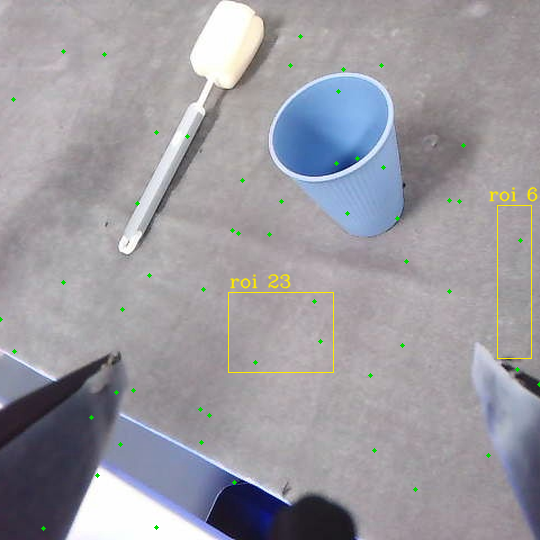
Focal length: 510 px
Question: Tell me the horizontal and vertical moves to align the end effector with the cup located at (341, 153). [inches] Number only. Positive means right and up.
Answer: +1.2, +0.5

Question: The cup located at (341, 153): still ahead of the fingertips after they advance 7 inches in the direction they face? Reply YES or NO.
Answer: YES.

